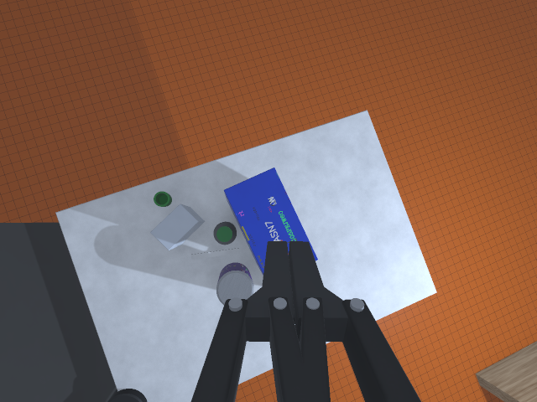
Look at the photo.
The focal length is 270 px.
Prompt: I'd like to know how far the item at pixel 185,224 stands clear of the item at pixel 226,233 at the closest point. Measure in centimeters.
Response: 3.2 cm

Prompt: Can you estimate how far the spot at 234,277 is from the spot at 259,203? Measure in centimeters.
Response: 18.4 cm

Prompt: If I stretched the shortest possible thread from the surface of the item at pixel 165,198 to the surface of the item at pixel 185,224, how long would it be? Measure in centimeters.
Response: 3.5 cm

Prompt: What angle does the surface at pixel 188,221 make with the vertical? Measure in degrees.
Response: 90°

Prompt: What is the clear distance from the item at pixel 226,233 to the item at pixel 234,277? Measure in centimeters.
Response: 5.1 cm

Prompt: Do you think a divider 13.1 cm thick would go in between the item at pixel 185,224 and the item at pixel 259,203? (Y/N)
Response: N

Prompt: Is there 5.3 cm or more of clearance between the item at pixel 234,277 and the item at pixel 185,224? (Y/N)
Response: Y

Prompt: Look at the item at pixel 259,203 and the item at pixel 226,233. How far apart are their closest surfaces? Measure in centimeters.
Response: 0.9 cm

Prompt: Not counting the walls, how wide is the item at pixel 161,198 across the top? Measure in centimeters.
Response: 2.7 cm

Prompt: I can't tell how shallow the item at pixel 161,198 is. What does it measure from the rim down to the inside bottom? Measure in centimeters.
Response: 2.7 cm

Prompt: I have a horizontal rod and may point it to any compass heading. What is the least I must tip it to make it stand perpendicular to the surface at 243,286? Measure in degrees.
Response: 90°

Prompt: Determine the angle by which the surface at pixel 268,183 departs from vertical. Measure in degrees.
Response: 90°

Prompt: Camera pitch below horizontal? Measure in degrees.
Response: 81°

